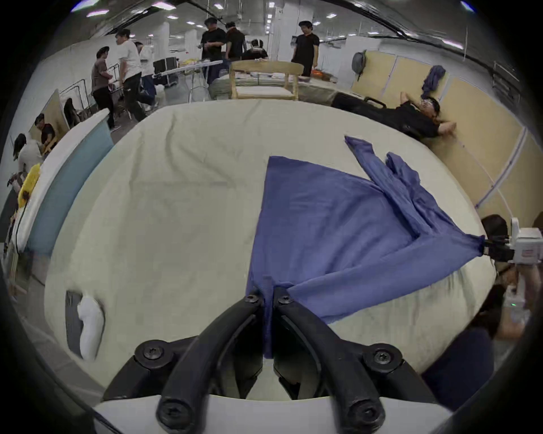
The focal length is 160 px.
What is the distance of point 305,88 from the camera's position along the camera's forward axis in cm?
137.4

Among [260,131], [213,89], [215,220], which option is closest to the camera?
[215,220]

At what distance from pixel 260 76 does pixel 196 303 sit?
2.103 metres

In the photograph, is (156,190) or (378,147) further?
(378,147)

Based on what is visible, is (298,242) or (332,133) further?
(332,133)

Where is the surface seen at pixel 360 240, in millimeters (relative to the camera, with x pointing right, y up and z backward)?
(144, -37, -235)

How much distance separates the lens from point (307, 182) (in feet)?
1.013

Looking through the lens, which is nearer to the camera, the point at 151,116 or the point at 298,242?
the point at 298,242

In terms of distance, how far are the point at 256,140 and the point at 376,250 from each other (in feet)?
1.322

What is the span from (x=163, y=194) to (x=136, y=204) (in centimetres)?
7.1

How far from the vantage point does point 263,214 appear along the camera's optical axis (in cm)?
27.0

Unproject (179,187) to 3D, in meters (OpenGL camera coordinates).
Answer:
(-0.193, 0.063, -0.298)

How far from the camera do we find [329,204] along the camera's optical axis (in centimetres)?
27.4

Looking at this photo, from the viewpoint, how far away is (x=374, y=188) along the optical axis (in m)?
0.336

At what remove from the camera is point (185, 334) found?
160 mm

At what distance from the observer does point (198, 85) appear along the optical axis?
3.901ft

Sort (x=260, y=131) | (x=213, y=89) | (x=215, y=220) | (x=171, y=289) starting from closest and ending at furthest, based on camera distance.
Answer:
1. (x=171, y=289)
2. (x=215, y=220)
3. (x=260, y=131)
4. (x=213, y=89)

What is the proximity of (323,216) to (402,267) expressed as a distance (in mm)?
166

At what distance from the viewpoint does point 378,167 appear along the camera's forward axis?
0.389m

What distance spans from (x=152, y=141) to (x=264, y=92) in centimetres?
100.9

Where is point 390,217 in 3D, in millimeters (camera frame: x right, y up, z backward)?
(260, 0, -291)

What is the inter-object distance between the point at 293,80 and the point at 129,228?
147.2cm

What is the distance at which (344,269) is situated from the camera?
8.00 inches
